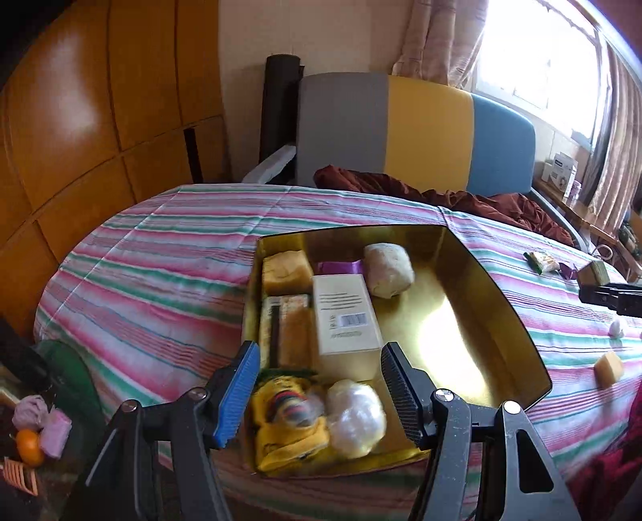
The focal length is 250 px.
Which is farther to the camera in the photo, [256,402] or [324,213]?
[324,213]

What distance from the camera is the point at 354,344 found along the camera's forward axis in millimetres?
182

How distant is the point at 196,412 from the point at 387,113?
3.458ft

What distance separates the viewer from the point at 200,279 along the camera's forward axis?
32.0cm

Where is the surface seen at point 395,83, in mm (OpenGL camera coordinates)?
(305, 791, -721)

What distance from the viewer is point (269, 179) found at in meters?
0.715

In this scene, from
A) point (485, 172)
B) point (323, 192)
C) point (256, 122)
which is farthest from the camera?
point (256, 122)

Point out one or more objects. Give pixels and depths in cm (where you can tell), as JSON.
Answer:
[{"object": "yellow sponge", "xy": [286, 271], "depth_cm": 28.1}, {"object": "dark red blanket", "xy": [462, 200], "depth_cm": 48.8}, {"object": "gold-lined box", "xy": [494, 305], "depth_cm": 23.6}, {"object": "yellow block", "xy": [609, 369]}, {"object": "yellow pouch", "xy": [287, 417], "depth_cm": 14.1}, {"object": "white carton", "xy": [345, 317], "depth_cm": 20.5}]

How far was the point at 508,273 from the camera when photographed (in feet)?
1.070

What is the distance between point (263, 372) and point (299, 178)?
3.127ft

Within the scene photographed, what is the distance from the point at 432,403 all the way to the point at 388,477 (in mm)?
140

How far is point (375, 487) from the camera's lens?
0.460 ft

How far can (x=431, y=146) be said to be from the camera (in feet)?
2.653

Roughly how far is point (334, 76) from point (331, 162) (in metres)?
0.395

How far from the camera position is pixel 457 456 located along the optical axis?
0.046 meters

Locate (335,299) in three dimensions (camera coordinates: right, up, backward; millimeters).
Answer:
(14, -17, -223)

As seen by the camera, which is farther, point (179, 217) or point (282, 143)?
point (282, 143)

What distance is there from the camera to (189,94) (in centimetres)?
75.3
